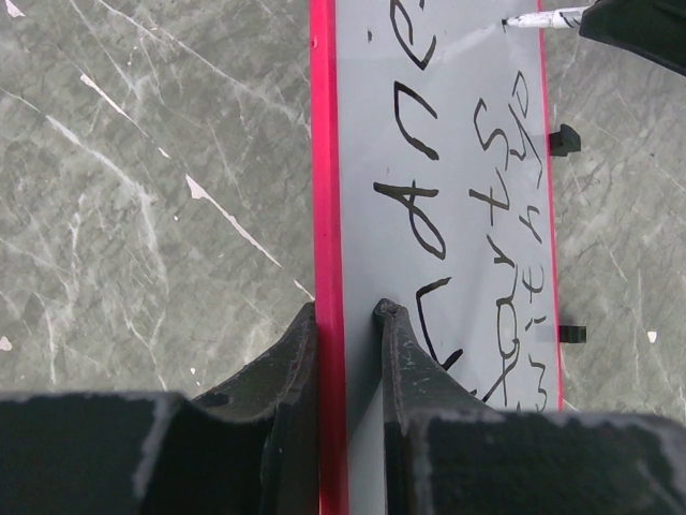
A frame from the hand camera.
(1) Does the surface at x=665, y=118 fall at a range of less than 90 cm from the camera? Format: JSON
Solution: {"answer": true}
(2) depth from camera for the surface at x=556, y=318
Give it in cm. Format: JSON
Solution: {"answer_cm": 34.5}
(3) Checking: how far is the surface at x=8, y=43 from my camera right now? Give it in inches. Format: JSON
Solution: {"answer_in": 14.5}
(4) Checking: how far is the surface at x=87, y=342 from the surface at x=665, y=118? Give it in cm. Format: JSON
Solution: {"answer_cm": 50.1}
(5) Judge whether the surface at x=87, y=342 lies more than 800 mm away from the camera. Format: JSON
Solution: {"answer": false}
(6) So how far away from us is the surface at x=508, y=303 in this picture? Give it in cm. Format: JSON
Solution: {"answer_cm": 24.9}
